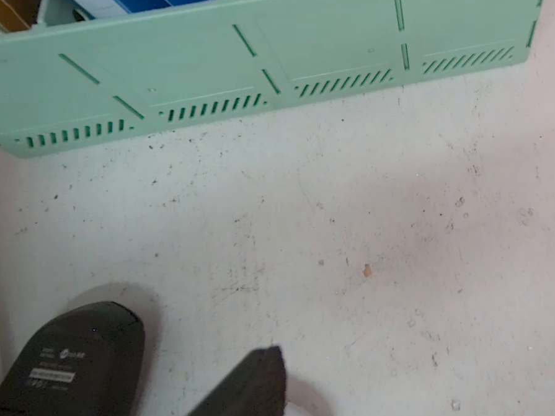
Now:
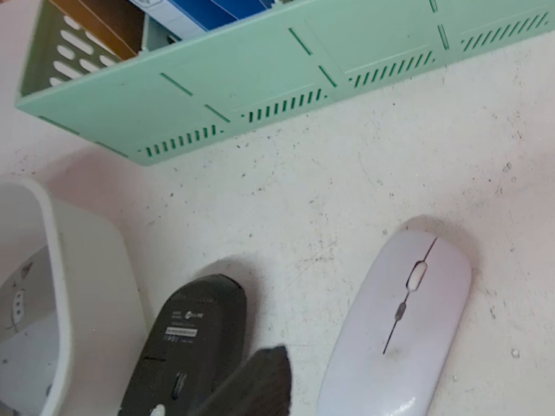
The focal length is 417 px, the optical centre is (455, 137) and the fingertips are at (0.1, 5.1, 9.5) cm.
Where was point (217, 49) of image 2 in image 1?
[141, 36]
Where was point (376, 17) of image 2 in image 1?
[337, 26]
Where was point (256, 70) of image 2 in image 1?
[186, 65]
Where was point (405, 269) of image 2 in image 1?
[342, 307]
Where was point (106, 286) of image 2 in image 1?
out of view
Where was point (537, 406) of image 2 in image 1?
out of view
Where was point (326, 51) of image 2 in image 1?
[273, 54]
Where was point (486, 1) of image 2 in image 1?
[455, 27]
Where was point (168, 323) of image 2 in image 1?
[34, 363]
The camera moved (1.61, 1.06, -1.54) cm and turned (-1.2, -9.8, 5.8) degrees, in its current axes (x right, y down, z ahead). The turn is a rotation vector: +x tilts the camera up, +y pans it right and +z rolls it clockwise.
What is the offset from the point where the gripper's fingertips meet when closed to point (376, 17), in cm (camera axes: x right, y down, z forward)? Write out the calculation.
Same point in image 1: (337, 26)
Lens distortion: small
With the camera's turn undone = (337, 26) rotated by (1.2, 9.8, -5.8) degrees = (400, 29)
Disparity in x = 400 - 376 = 24 px
Pixels from centre = 400 - 455 = -55 px
Depth = (focal length · move right - pixels from centre · move ahead) / disparity = (417 · 1.61 - (-55) · (-1.54)) / 24 = (671.37 - 84.7) / 24 = 586.67 / 24 = 24.4 cm
Right of the camera ≈ -4.6 cm
Down from the camera ≈ -6.6 cm
Offset = (right, down, depth) - fingertips = (-4.6, -6.6, 24.4) - (0.1, 5.1, 9.5) = (-4.7, -11.7, 14.9) cm
If I closed now, would that point be between the fingertips? no
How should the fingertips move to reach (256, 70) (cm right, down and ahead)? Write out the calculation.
Same point in image 1: (186, 65)
Lens distortion: small
With the camera's turn undone = (186, 65) rotated by (1.2, 9.8, -5.8) degrees = (271, 85)
Disparity in x = 271 - 256 = 15 px
Pixels from centre = 271 - 455 = -184 px
Depth = (focal length · move right - pixels from centre · move ahead) / disparity = (417 · 1.61 - (-184) · (-1.54)) / 15 = (671.37 - 283.36) / 15 = 388.01 / 15 = 25.9 cm
Right of the camera ≈ -12.3 cm
Down from the camera ≈ -3.8 cm
Offset = (right, down, depth) - fingertips = (-12.3, -3.8, 25.9) - (0.1, 5.1, 9.5) = (-12.4, -8.9, 16.4) cm
If I closed now, would that point be between the fingertips? no
